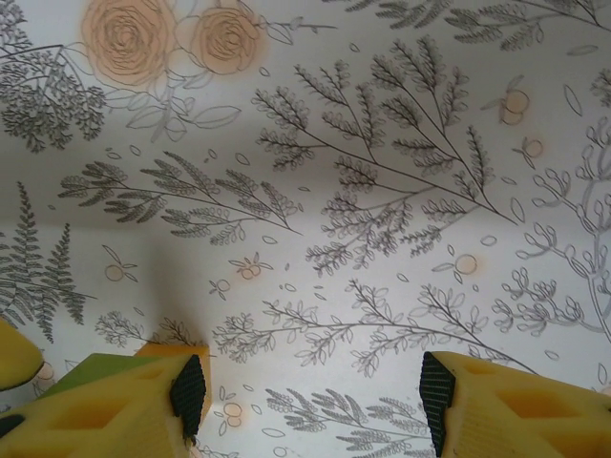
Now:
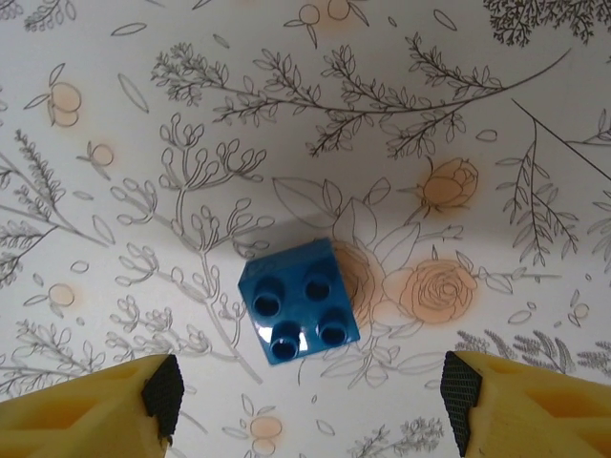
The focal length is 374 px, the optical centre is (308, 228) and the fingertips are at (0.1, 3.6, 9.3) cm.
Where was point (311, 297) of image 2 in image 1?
out of view
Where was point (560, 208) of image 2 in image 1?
out of view
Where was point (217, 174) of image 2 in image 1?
out of view
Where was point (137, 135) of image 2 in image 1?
[567, 134]
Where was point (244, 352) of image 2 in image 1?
out of view
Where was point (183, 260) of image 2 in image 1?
[579, 239]
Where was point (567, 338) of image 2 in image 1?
out of view
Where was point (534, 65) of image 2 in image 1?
out of view
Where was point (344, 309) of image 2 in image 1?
out of view
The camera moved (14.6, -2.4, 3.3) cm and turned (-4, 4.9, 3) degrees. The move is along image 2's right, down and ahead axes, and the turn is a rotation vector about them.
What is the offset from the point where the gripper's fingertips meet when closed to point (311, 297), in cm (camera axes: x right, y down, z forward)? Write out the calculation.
Match in image 1: out of view, so can't triangulate
Depth ~ 11.5 cm
Right of the camera = (x - centre x) * depth / focal length = (311 - 308) * 11.5 / 374 = 0.1 cm
Down from the camera = (y - centre y) * depth / focal length = (297 - 228) * 11.5 / 374 = 2.1 cm
Offset = (right, down, depth) - fingertips = (0.1, 2.1, 11.5) - (0.1, 3.6, 9.3) = (0.0, -1.5, 2.2) cm
Between the fingers? no
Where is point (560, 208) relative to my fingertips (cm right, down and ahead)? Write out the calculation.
Match in image 1: out of view, so can't triangulate
Depth ~ 13.1 cm
Right of the camera ~ 9.0 cm
Down from the camera ~ -0.7 cm
Offset = (right, down, depth) - fingertips = (9.0, -0.7, 13.1) - (0.1, 3.6, 9.3) = (8.9, -4.3, 3.8) cm
Between the fingers? no
